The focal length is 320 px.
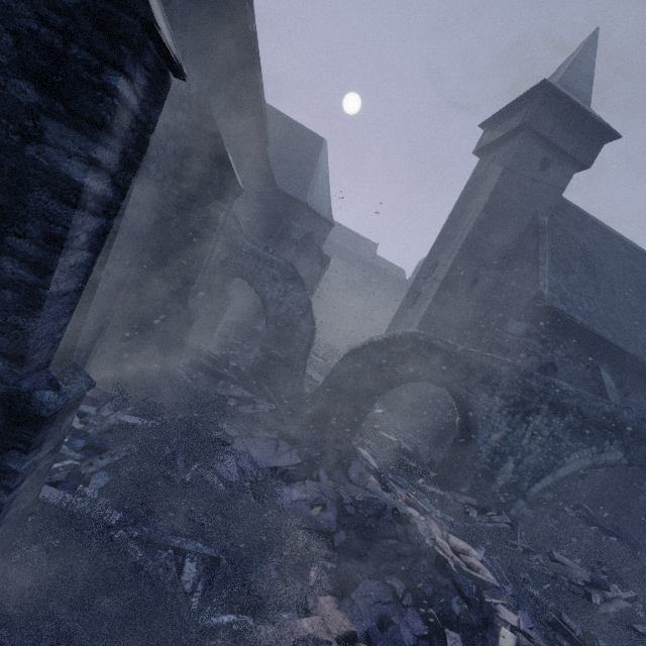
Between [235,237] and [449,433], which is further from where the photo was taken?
[449,433]

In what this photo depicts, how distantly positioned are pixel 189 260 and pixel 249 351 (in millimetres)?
6685

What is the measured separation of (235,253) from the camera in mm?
9258

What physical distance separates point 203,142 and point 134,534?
6353 mm

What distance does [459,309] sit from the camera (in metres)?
14.9

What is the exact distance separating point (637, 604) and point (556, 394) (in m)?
6.04

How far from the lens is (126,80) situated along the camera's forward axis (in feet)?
7.18

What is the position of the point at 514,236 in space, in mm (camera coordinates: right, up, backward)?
(8642, 3899, -14594)

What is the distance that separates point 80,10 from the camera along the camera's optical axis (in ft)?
6.67

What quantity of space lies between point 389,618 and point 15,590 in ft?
13.9

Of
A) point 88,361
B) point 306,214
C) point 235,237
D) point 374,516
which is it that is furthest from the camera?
point 306,214

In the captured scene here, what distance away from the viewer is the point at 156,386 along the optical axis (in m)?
6.87

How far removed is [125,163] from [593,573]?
13140 millimetres

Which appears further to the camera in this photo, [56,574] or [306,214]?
[306,214]

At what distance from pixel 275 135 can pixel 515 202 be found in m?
14.2

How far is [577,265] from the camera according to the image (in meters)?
14.3

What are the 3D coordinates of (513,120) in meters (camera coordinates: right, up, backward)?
(8.60, 9.14, -14.59)

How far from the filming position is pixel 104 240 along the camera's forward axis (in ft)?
8.97

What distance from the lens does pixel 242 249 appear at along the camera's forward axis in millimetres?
9234

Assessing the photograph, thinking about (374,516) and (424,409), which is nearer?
(374,516)

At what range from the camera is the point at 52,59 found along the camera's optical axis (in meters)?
2.07

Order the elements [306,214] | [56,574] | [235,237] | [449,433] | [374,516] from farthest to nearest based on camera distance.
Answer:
[306,214]
[449,433]
[235,237]
[374,516]
[56,574]

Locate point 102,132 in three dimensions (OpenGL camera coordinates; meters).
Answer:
(-1.49, 1.28, -2.18)
